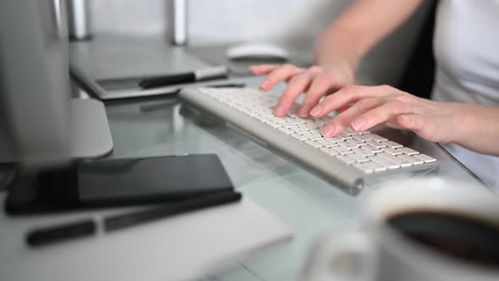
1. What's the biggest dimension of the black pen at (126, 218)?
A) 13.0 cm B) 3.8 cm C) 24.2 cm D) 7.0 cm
A
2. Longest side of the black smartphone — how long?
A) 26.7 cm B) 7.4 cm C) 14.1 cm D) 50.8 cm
C
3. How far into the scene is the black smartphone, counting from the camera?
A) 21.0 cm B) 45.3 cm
B
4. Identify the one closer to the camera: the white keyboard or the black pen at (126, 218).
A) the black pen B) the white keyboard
A
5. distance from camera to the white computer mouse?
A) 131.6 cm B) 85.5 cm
B
